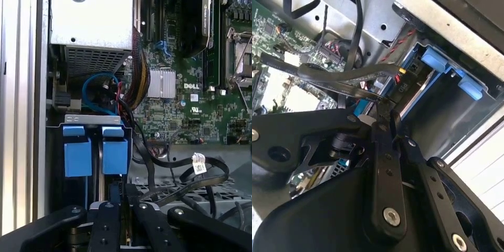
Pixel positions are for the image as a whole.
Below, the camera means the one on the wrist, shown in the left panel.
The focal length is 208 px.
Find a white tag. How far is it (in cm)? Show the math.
Position in the image: (197, 165)
Endpoints: (198, 153), (200, 173)
Size in pixels = sqrt((200 - 198)^2 + (173 - 153)^2) = 20 px
Real size: about 2.0 cm
Distance from the camera = focal length * real size / size in pixels = 208 * 2.0 / 20 = 20.8 cm
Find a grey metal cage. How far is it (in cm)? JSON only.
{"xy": [93, 120], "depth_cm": 16.4}
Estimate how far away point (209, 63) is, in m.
0.314
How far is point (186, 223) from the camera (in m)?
0.097
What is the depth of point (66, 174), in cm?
16.0
